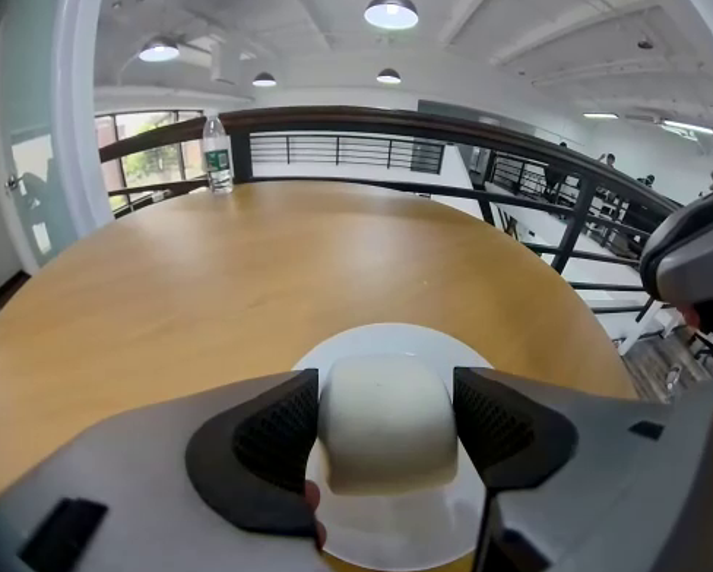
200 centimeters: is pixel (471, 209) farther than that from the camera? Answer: Yes
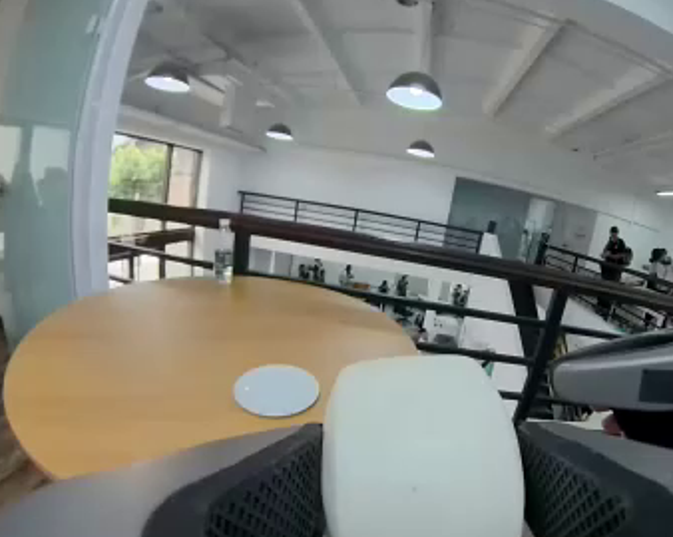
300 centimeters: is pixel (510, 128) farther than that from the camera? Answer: Yes
